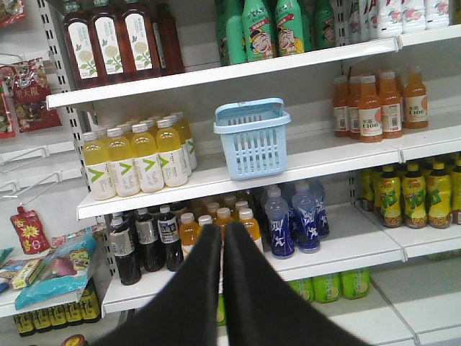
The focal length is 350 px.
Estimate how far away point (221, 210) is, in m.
1.058
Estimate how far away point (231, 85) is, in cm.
124.4
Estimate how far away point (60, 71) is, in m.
1.192
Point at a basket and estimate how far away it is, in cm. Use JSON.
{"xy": [254, 144], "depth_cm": 89.8}
